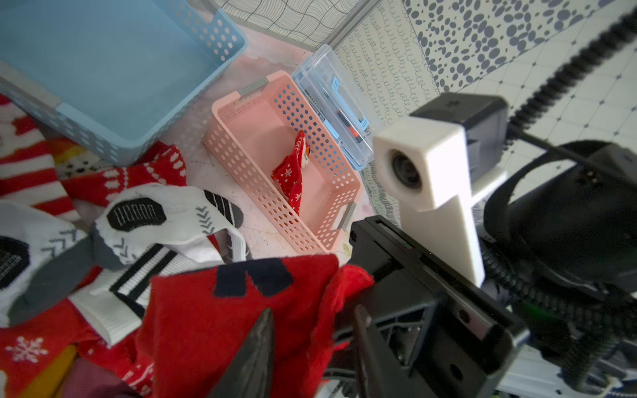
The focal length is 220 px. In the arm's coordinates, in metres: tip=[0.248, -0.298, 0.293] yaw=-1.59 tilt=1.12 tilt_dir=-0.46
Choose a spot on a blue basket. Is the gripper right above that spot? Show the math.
Blue basket: pixel (107, 67)
Where the gripper would land: (309, 320)
Gap right in the picture ≈ -0.155 m
Gap up in the picture ≈ 0.290 m
Picture right, in the arm's axes = (cos(yaw), sin(yaw)) = (cos(-1.59), sin(-1.59)) = (-0.019, -1.000)
Picture up, in the arm's axes = (-sin(yaw), cos(yaw)) = (1.000, -0.019)
Move = gap right * picture right + gap up * picture up = -0.155 * (-0.019, -1.000) + 0.290 * (1.000, -0.019) = (0.293, 0.149) m
New position = tip + move = (0.248, -0.298) + (0.293, 0.149) = (0.541, -0.149) m
Length of the move = sqrt(0.293^2 + 0.149^2) = 0.329 m
Lined up (within 0.02 m)? 0.329 >= 0.02, so no
